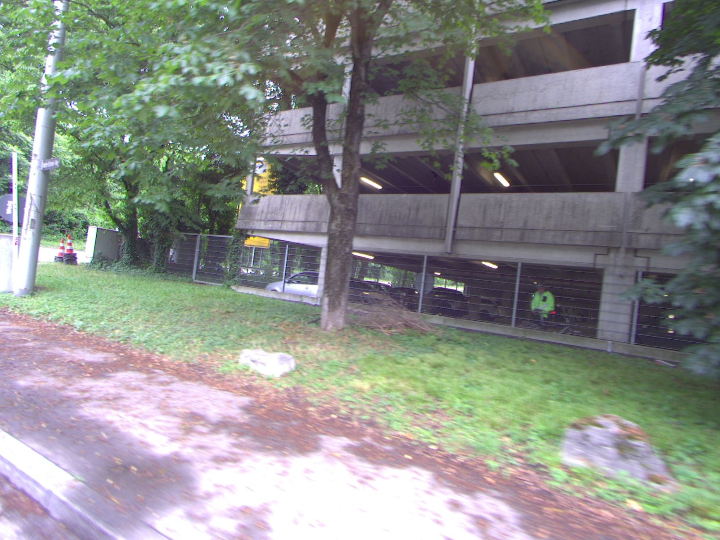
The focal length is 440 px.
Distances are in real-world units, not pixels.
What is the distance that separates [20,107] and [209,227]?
14996 mm

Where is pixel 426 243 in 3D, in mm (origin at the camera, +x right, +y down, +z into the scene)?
(1843, -717, 12316)

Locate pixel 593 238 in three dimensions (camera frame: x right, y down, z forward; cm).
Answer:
(523, -68, 990)

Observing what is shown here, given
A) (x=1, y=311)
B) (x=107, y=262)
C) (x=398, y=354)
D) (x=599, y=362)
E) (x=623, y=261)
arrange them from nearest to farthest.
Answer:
(x=398, y=354) < (x=599, y=362) < (x=1, y=311) < (x=623, y=261) < (x=107, y=262)

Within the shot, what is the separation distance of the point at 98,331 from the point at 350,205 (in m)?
4.54

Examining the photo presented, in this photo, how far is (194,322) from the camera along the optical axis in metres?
8.39

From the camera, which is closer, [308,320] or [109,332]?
[109,332]

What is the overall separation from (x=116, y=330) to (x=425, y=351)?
4.95 meters

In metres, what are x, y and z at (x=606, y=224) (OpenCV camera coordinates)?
(5.47, -0.96, 9.81)

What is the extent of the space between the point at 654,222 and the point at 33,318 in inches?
477

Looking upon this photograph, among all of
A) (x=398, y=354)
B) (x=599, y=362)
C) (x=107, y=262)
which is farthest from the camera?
(x=107, y=262)

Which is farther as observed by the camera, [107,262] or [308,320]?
[107,262]

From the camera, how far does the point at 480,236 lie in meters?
11.3

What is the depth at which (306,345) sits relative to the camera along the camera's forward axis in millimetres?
7086

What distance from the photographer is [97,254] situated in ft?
60.4

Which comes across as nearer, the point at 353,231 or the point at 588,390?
the point at 588,390

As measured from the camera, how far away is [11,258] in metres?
9.85

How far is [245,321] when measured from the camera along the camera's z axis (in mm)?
8848

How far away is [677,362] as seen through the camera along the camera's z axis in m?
8.85

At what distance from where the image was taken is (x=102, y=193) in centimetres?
1385

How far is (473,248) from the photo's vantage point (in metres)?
11.6

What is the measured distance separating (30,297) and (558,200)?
1177cm

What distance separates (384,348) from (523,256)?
534 cm
